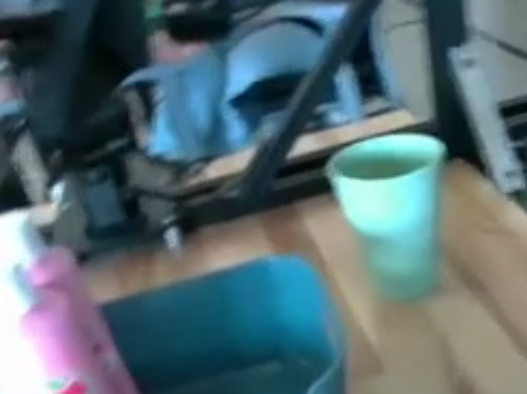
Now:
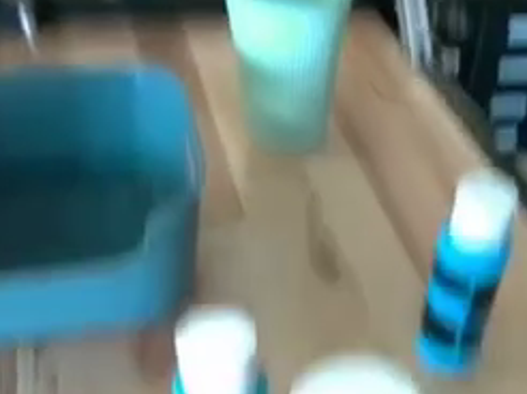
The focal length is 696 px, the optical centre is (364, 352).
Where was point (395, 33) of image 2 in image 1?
[484, 174]
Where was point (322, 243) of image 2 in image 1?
[455, 377]
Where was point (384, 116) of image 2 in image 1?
[489, 250]
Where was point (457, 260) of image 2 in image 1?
out of view
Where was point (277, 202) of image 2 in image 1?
[408, 348]
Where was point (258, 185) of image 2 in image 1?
[388, 336]
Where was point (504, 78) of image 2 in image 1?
out of view
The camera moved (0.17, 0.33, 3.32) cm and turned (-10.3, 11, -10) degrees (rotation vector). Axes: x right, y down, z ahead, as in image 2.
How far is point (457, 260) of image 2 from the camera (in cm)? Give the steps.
In image 1: out of view, so can't triangulate
Depth ≈ 31.6 cm
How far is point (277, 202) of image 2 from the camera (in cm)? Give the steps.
In image 1: (408, 348)
Lens distortion: small
Corrected for the turn = (408, 348) rotated by (10.3, -11, 10) degrees = (285, 217)
Parallax in y = 217 - 202 = 15 px
Pixels from centre = 217 - 352 = -135 px
Depth = (focal length * move down - pixels from centre * move ahead) / parallax = (696 * 0.33 - (-135) * 3.32) / 15 = (229.68 - (-448.2)) / 15 = 677.88 / 15 = 45.2 cm
